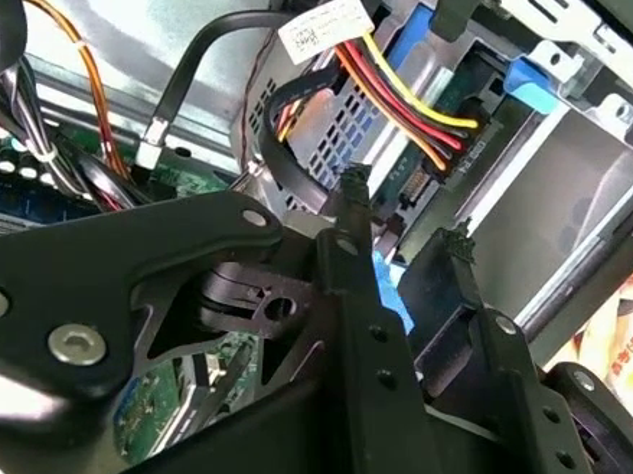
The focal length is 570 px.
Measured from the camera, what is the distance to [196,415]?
31.5cm

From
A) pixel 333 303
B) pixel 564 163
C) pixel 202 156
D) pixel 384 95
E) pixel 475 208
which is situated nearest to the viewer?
pixel 333 303

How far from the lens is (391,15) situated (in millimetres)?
206

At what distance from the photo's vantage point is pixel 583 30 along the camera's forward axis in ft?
0.48

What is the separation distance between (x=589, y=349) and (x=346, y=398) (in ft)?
1.40

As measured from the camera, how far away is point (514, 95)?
6.70 inches

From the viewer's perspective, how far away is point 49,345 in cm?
6.7

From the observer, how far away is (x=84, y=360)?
6.7 cm

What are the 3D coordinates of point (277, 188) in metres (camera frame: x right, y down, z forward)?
(-0.016, -0.020, 0.240)

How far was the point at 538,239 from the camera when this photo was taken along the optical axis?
23.8cm

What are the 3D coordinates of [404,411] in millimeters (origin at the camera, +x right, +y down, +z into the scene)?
(12, 23, 75)

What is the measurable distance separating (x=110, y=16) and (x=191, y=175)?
85 millimetres

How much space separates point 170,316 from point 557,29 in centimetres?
11.6

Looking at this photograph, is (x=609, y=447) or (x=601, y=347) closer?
(x=609, y=447)

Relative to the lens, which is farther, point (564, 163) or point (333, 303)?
point (564, 163)

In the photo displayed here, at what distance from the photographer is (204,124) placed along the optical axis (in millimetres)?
311

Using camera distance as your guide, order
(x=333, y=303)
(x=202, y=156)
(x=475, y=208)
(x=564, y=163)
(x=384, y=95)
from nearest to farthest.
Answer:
(x=333, y=303) → (x=384, y=95) → (x=475, y=208) → (x=564, y=163) → (x=202, y=156)

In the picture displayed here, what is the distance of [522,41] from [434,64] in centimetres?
2.7

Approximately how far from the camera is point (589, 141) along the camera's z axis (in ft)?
0.75

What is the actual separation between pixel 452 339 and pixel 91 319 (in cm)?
7.8

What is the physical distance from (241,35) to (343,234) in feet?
0.66

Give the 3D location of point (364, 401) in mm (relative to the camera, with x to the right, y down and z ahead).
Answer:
(6, 22, 74)

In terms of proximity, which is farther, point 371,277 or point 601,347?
point 601,347
